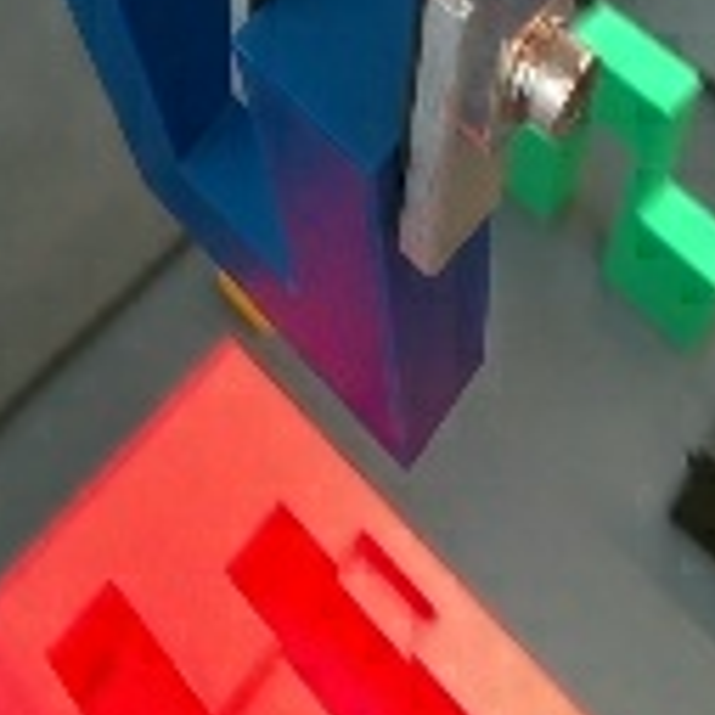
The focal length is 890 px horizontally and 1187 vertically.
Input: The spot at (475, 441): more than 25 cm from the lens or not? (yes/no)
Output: yes
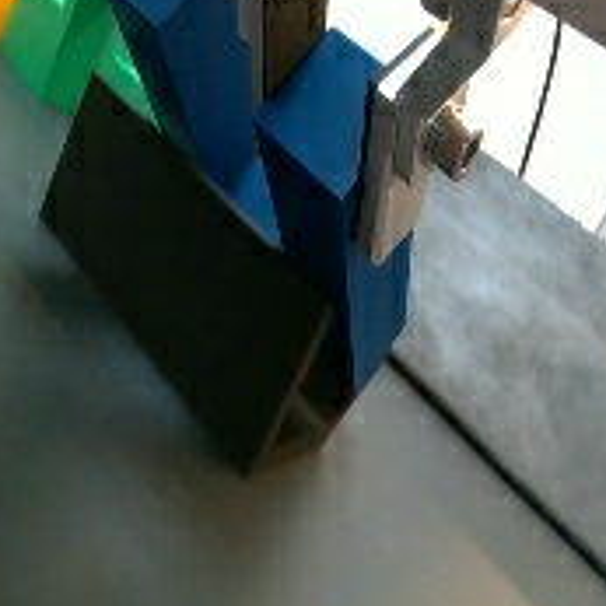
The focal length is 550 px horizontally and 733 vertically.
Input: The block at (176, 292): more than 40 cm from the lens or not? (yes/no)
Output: no
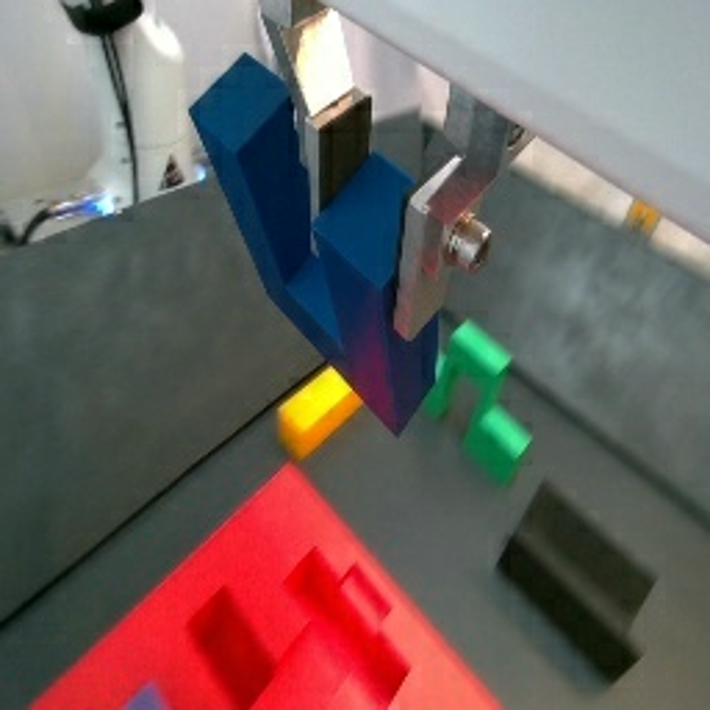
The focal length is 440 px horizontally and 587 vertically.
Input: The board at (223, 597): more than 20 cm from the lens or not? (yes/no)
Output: yes
